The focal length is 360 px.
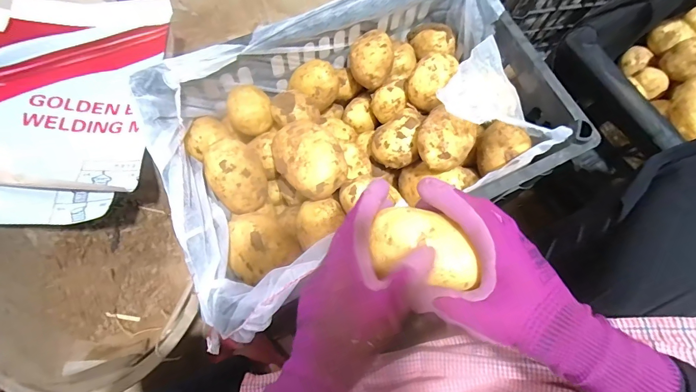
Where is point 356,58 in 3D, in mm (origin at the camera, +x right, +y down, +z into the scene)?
(12, -198, 526)

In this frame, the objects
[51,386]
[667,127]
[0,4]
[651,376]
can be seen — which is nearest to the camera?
[651,376]

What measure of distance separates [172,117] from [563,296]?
0.446 metres

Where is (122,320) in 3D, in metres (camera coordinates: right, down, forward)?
(-0.379, 0.210, 0.613)

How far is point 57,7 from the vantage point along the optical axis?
0.665 m

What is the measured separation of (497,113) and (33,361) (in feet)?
2.404

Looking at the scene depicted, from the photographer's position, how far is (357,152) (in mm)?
493

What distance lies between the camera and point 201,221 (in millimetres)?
412

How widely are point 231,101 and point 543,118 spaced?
0.429m

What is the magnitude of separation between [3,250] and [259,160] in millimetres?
435

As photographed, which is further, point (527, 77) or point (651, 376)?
point (527, 77)

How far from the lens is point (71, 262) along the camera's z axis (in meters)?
0.621

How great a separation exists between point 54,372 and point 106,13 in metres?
0.608

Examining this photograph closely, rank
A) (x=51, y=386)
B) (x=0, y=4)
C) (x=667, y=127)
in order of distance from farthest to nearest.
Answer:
(x=0, y=4) → (x=51, y=386) → (x=667, y=127)

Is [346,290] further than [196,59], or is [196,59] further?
[196,59]

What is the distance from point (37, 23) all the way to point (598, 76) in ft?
2.997

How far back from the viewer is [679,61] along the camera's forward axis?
1.944 ft

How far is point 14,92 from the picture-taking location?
0.580 m

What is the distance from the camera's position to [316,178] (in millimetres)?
437

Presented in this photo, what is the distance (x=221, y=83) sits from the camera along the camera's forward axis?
512 mm

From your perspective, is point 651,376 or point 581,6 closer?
point 651,376

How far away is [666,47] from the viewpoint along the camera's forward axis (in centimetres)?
62.7

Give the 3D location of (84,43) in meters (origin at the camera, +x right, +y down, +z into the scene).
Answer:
(-0.473, -0.275, 0.655)
